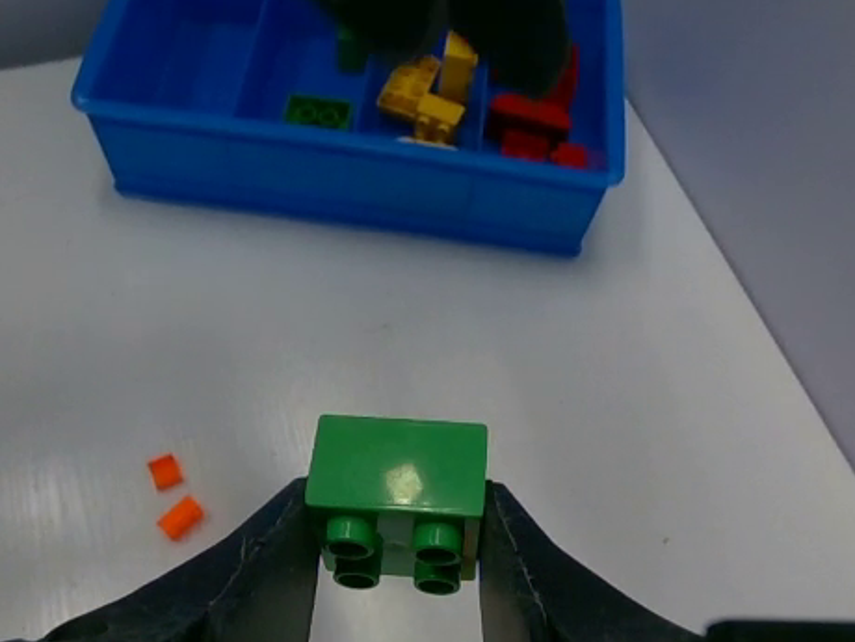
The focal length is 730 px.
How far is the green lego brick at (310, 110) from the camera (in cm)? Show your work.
Actual span: about 4.6 cm
Opposite edges: (287, 107), (350, 116)
Span in the image = sqrt((350 - 287)^2 + (116 - 107)^2) = 64 px
Depth = focal length * actual span / span in the image = 730 * 4.6 / 64 = 52.5 cm
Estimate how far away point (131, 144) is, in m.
0.466
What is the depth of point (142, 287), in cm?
48.6
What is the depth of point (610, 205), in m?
0.557
